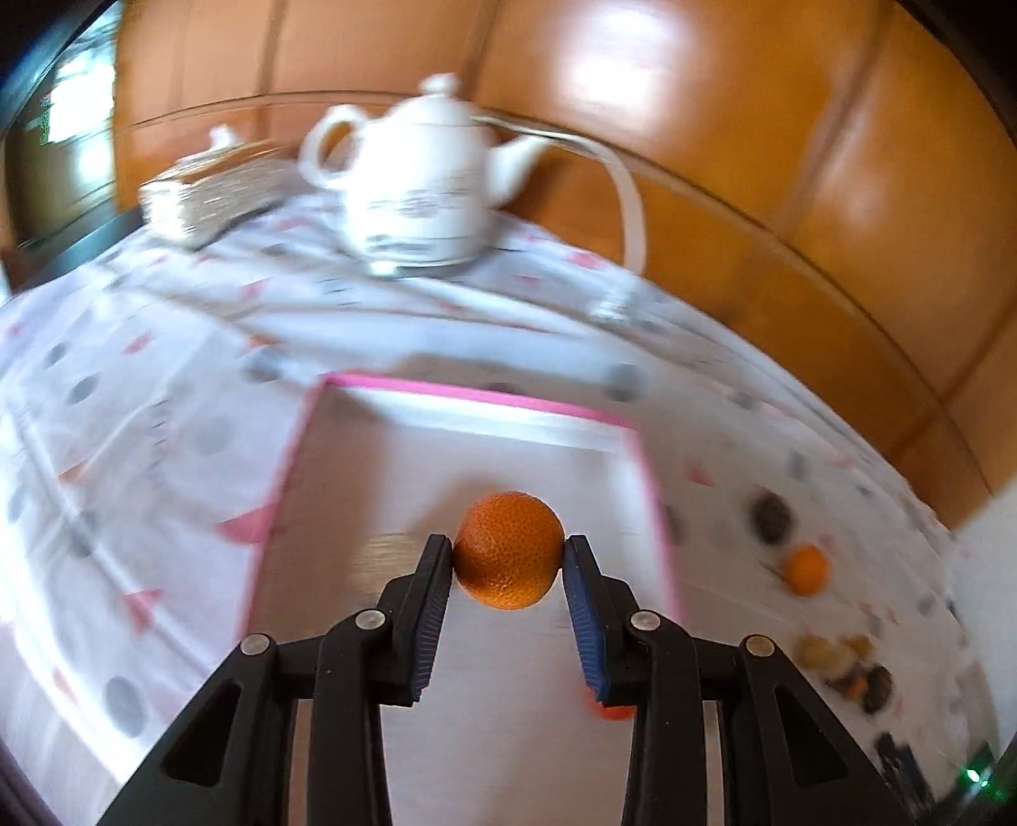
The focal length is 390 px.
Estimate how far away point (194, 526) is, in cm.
14.9
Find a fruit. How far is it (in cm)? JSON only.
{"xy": [506, 551], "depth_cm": 10.5}
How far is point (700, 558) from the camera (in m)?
0.22
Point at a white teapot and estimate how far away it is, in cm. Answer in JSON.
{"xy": [425, 182], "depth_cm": 26.0}
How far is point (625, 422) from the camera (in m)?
0.23
